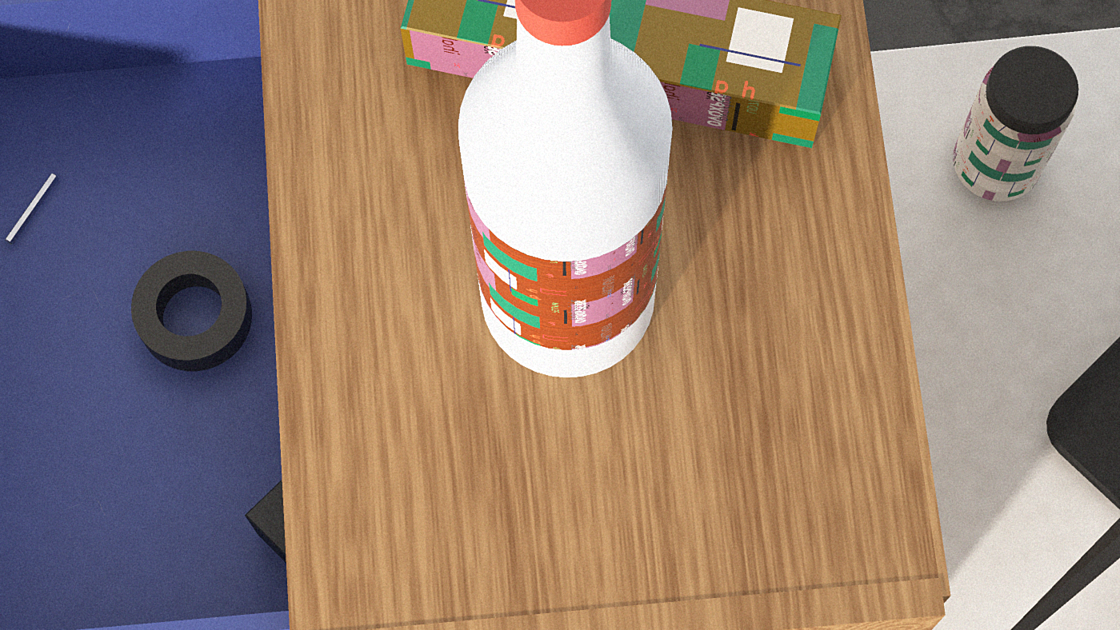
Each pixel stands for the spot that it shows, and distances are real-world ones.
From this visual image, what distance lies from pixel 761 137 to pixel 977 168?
51.5cm

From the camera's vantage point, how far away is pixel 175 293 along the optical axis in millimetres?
1057

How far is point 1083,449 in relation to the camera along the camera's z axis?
140.6 cm

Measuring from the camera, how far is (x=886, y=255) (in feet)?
3.076

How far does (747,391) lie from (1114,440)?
1.865 ft

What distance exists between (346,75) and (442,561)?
22.9cm

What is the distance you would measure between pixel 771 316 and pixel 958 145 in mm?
570

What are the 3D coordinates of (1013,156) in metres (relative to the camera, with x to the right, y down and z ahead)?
(0.296, -0.104, 1.390)

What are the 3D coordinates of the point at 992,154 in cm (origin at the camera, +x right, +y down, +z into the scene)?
(28.4, -10.5, 140.1)

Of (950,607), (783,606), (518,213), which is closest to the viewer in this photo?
(518,213)

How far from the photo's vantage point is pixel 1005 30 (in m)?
2.483

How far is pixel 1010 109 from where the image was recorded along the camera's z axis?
135.2cm

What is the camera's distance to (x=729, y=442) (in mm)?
912

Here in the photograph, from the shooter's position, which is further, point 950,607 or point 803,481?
point 950,607

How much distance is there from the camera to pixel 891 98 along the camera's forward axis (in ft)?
4.910

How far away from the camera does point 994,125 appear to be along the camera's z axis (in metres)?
1.369

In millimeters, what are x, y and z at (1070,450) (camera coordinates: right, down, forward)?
(336, 89, 1406)

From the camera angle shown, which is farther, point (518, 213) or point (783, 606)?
point (783, 606)

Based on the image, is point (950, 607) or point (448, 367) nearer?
point (448, 367)

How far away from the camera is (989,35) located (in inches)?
97.69

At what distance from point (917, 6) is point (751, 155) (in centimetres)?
160.2

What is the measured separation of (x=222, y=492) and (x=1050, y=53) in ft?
2.087

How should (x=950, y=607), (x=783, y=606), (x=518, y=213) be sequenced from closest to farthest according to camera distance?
1. (x=518, y=213)
2. (x=783, y=606)
3. (x=950, y=607)
